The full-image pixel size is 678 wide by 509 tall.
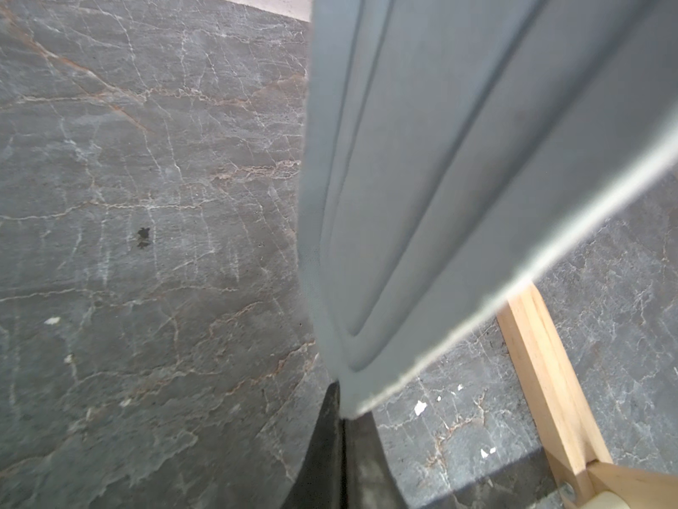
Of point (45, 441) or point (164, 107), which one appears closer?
point (45, 441)

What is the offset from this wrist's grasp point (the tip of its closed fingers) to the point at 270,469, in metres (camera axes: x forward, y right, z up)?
(0.010, -0.027, -0.027)

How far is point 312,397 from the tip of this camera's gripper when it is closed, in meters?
0.028

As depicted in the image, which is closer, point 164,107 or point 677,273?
point 164,107

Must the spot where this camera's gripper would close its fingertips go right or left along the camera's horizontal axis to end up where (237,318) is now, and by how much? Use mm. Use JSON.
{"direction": "left", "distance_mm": 45}

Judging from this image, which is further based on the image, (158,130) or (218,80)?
(218,80)

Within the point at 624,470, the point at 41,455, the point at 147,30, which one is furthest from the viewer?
the point at 147,30

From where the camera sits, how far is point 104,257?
0.115m

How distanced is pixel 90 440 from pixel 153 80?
0.511 ft

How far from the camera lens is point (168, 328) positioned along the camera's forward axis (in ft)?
0.371

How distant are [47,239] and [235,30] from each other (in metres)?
0.163

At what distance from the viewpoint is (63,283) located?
108mm

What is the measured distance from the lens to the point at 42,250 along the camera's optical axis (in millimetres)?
109

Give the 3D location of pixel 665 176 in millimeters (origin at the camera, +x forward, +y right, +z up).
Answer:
(355, 423, 95)

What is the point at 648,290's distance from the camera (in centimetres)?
23.7

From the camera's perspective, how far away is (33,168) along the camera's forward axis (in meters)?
0.118

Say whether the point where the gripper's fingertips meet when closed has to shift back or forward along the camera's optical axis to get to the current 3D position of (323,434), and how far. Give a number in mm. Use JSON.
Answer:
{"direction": "back", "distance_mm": 22}

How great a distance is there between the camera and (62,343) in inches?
3.99

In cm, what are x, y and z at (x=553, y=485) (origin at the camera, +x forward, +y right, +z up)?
(14.1, 10.5, -10.6)

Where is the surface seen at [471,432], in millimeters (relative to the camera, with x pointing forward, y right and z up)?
(138, 64, -79)

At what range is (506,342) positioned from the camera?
0.535 feet

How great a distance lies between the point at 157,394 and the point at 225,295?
40 millimetres

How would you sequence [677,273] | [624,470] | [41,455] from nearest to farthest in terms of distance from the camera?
[41,455], [624,470], [677,273]

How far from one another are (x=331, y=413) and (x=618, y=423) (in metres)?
0.199

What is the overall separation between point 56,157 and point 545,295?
27.8 centimetres

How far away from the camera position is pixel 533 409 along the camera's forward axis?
151mm

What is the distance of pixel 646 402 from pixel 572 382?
0.085 m
